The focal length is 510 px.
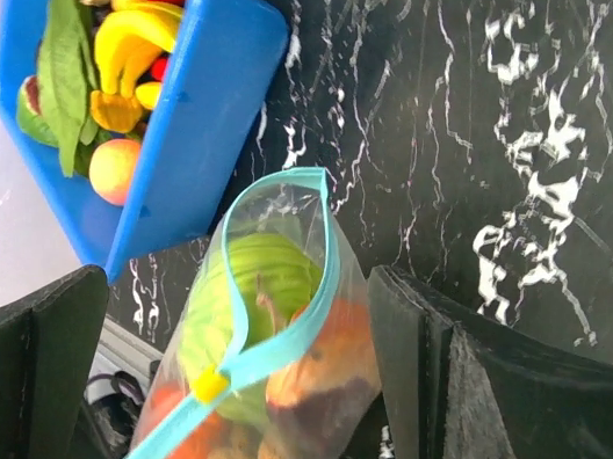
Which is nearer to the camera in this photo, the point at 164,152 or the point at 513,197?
the point at 513,197

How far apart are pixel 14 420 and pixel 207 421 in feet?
0.482

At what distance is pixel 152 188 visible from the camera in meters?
0.408

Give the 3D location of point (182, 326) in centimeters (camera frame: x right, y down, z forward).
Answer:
(-6.4, 5.0, 25.6)

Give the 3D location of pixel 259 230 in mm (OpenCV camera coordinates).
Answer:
(-24, 0, 256)

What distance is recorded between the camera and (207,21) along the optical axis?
0.347 meters

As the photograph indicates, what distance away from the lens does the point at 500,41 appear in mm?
322

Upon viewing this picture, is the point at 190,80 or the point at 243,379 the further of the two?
the point at 190,80

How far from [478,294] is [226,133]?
9.80 inches

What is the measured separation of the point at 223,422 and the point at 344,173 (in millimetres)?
240

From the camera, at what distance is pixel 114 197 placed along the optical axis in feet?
1.695

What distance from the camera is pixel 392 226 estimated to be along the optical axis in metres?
0.386

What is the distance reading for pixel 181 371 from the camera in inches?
9.44

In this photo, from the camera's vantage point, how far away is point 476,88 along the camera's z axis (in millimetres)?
335

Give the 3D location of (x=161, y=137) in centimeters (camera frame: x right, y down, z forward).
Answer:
(-11.1, -7.1, 37.5)

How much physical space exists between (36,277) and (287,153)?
489 mm

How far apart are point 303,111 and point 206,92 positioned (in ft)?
0.294

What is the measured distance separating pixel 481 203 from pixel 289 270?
15.9 centimetres

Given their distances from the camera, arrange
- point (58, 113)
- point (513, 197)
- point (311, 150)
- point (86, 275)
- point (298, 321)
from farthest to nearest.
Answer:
1. point (58, 113)
2. point (311, 150)
3. point (513, 197)
4. point (298, 321)
5. point (86, 275)

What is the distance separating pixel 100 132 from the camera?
0.533 m

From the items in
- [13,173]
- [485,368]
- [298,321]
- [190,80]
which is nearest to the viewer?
[485,368]

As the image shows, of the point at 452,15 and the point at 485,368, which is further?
the point at 452,15

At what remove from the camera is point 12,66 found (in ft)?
2.002
